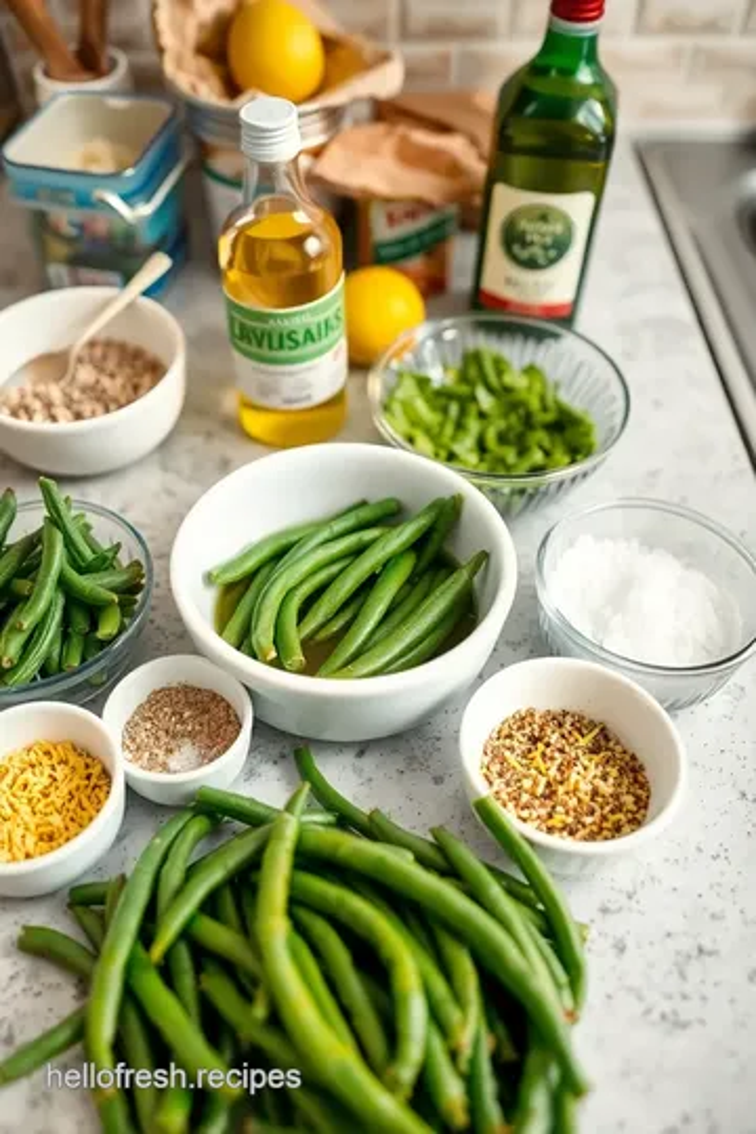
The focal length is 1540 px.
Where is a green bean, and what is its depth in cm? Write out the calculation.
Position in the image: (116, 962)
Opposite edges: (103, 1122), (175, 815)
Size in the image = sqrt((175 - 103)^2 + (1122 - 815)^2) = 315 px
Actual size: about 12.6 cm
Distance from the camera = focal length * actual size / size in the image = 1540 * 12.6 / 315 = 61.6 cm
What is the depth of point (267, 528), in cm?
78.2
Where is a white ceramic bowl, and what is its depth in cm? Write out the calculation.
Position in the image: (326, 496)
Opposite edges: (200, 500), (481, 664)
Size in the image = sqrt((481 - 200)^2 + (664 - 500)^2) = 325 px
Actual size: about 15.6 cm
Distance from the camera = focal length * actual size / size in the image = 1540 * 15.6 / 325 = 73.9 cm
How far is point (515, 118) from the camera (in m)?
0.821
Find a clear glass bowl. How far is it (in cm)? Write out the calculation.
Position in the image: (521, 349)
Opposite edges: (387, 351), (624, 427)
Size in the image = sqrt((624 - 387)^2 + (427 - 351)^2) = 249 px
Actual size: about 14.4 cm
Distance from the camera = focal length * actual size / size in the image = 1540 * 14.4 / 249 = 89.1 cm
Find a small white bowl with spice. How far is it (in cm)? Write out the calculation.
Position in the image: (574, 761)
Opposite edges: (475, 694), (668, 824)
Size in the image = sqrt((668 - 475)^2 + (824 - 694)^2) = 233 px
Actual size: about 10.5 cm
Distance from the camera = focal length * actual size / size in the image = 1540 * 10.5 / 233 = 69.4 cm
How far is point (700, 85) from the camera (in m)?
1.067
